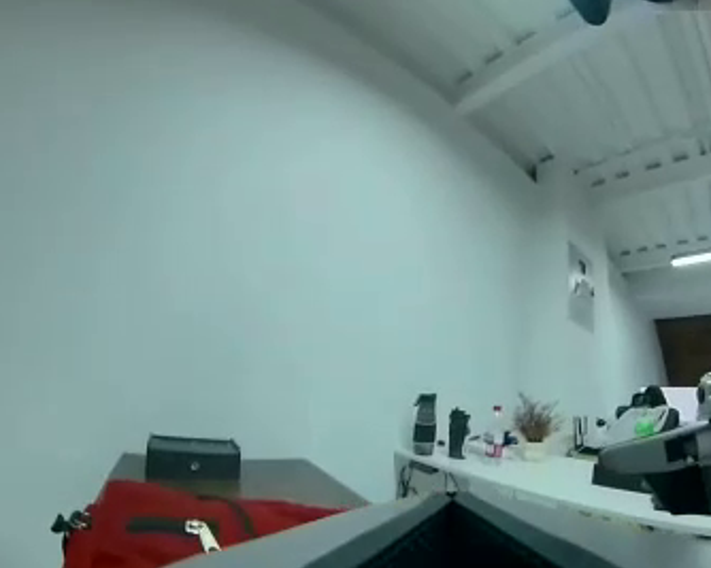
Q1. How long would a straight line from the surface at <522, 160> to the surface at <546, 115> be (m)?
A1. 0.438 m

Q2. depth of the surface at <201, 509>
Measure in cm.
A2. 27.2 cm

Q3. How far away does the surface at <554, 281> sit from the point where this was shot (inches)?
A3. 71.5 in

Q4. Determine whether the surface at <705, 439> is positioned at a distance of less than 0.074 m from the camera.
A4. No

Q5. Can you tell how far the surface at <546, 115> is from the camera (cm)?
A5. 184.8 cm

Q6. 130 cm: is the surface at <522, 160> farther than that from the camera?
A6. Yes

